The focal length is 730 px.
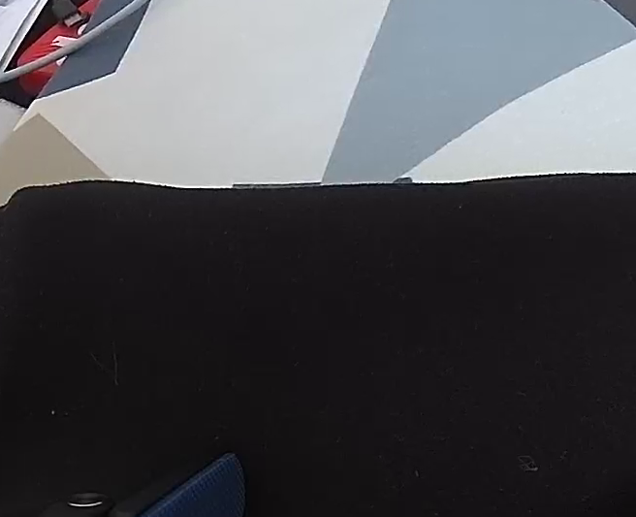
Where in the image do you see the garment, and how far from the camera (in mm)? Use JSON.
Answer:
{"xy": [468, 327], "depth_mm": 143}

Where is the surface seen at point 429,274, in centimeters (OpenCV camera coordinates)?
(2.3, 0.3, 14.9)

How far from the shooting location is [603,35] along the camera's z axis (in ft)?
0.841

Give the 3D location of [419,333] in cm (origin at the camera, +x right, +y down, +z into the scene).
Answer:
(2.0, 1.5, 14.5)

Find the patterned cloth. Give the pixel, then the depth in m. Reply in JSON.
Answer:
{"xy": [468, 35], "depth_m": 0.261}

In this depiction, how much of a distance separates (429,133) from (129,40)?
0.447 feet

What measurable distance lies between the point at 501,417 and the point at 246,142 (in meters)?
0.136

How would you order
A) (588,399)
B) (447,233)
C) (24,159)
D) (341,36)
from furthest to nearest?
(341,36), (24,159), (447,233), (588,399)

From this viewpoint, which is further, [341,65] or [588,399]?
[341,65]

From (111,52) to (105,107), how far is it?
0.124 ft

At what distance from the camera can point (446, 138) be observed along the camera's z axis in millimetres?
224

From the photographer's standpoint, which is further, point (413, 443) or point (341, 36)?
point (341, 36)

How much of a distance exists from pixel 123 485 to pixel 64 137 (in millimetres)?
140

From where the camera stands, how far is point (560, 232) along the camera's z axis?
0.146m

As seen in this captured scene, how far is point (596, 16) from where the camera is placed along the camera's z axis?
0.265 meters

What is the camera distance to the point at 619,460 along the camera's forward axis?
0.125m

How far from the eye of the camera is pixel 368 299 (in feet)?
0.491

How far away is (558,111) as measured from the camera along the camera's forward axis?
0.747 feet

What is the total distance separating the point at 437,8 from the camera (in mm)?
275
